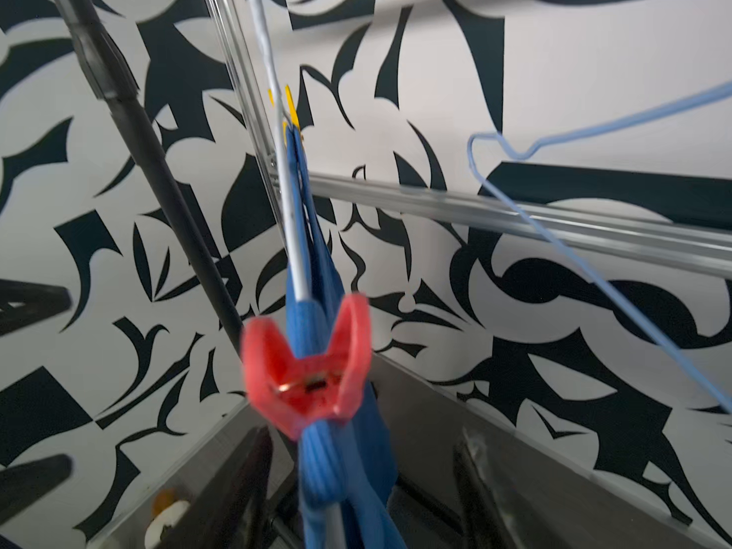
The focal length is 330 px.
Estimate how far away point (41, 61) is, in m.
0.44
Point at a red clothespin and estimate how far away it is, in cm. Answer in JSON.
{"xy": [278, 390], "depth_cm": 7.5}
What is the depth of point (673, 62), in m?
0.27
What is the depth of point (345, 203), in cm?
62.3
